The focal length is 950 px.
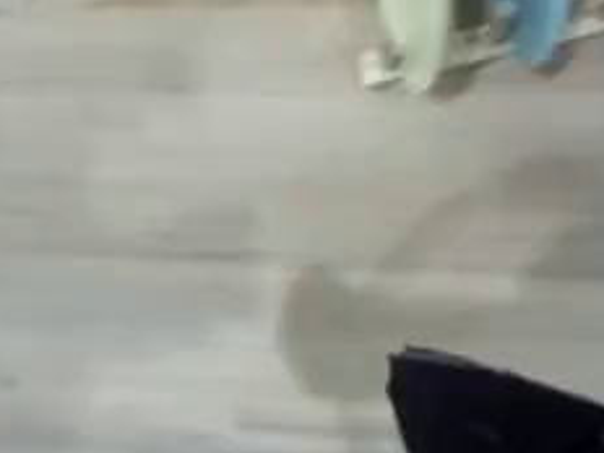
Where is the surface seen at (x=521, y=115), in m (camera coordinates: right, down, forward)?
(0.106, -0.054, 0.497)

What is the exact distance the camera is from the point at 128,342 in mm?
515

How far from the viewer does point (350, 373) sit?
0.503 m

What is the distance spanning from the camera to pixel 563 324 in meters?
0.492

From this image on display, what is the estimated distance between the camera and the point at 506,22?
1.465ft

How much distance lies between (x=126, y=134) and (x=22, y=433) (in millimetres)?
180

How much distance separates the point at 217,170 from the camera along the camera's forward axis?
51.2 centimetres

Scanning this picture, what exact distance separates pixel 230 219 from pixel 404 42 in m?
0.126

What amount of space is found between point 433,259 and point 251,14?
0.522 feet

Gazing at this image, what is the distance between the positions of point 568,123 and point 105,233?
0.243 m

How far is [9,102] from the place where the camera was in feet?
1.722

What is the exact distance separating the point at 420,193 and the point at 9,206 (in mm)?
225

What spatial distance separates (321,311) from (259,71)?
0.130 m

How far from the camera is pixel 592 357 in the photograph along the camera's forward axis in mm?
491

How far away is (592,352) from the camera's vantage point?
491 mm

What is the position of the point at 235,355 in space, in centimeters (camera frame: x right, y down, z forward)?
(-3.6, 6.9, 50.9)

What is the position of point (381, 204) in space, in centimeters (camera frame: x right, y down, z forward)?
(3.9, -1.1, 50.3)

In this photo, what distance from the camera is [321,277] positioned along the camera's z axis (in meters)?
0.505
